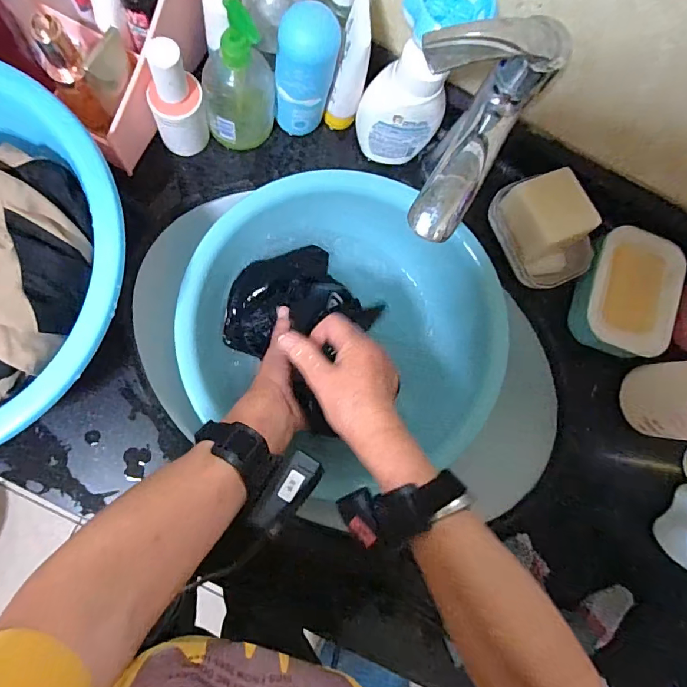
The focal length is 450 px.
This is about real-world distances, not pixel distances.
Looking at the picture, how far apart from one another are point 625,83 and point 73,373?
514 millimetres

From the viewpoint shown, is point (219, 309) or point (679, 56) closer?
point (679, 56)

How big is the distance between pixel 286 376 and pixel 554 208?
0.31 metres

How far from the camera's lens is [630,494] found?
1.694 ft

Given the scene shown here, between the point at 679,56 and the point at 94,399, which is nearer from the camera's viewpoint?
the point at 679,56

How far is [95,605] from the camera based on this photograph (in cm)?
24.0

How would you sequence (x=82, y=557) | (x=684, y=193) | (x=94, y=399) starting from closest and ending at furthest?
(x=82, y=557) → (x=94, y=399) → (x=684, y=193)

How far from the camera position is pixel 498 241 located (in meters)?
0.51

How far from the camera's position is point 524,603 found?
0.31 metres

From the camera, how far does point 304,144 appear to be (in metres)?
0.49

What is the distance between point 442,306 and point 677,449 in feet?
0.97

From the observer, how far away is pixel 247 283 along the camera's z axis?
1.752 feet

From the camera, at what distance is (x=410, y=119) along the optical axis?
1.434 feet

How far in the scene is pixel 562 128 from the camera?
0.46 metres

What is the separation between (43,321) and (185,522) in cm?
19.3

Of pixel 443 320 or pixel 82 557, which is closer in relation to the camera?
pixel 82 557

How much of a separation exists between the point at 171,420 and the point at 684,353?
0.56 m

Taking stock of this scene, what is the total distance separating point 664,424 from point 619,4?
0.36 meters

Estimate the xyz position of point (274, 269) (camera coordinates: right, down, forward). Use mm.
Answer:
(-87, -91, 541)

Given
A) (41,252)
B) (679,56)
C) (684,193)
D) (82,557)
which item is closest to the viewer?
(82,557)

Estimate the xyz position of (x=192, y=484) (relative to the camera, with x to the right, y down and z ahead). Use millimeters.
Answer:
(-106, 98, 304)

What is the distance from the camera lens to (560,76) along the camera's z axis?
0.42 m

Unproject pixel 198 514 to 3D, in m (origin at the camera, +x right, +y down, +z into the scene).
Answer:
(-0.101, 0.117, 0.300)
